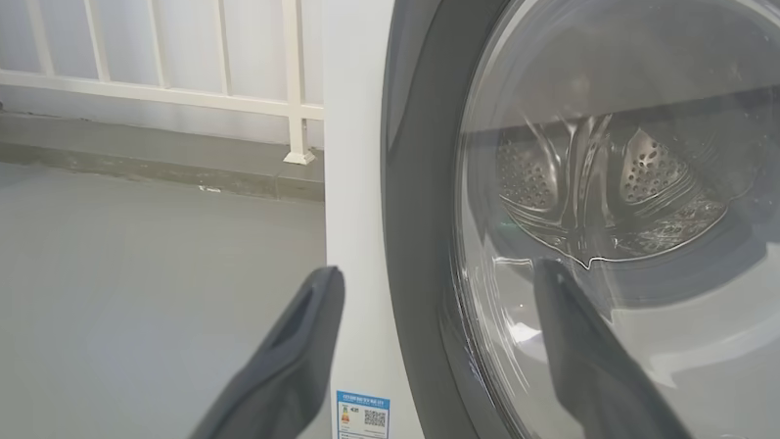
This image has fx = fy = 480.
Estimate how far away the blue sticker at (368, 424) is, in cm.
58.2
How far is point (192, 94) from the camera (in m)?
1.240
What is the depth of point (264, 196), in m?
1.276
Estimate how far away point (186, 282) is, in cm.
92.1
